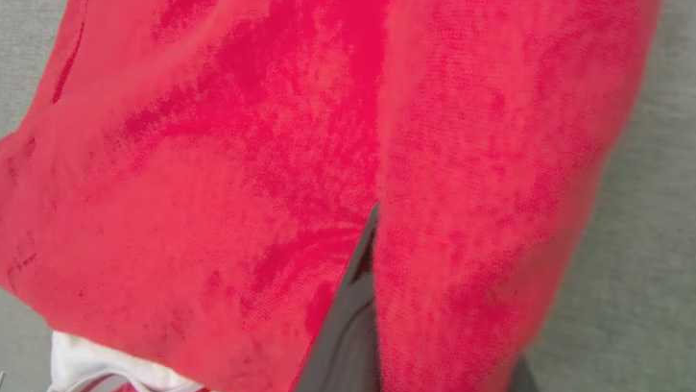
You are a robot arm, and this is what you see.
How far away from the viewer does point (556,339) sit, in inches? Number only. 4.6
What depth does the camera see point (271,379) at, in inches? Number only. 5.2
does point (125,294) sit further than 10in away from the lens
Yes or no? No
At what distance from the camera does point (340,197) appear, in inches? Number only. 5.0
